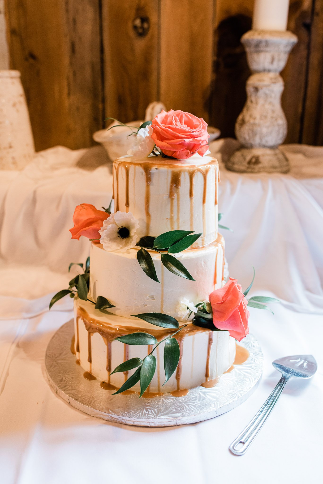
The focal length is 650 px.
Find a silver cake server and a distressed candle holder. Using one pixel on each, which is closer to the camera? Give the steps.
Silver cake server: pixel (262, 416), depth ~ 87.1 cm
Distressed candle holder: pixel (263, 104), depth ~ 128.3 cm
Comparison: 87.1 < 128.3
Answer: silver cake server
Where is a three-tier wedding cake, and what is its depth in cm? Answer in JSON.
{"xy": [157, 269], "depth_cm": 85.4}
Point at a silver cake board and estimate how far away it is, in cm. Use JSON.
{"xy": [148, 407], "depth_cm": 86.1}
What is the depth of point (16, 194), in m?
1.25
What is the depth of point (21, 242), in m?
1.28
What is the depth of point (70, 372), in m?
0.93
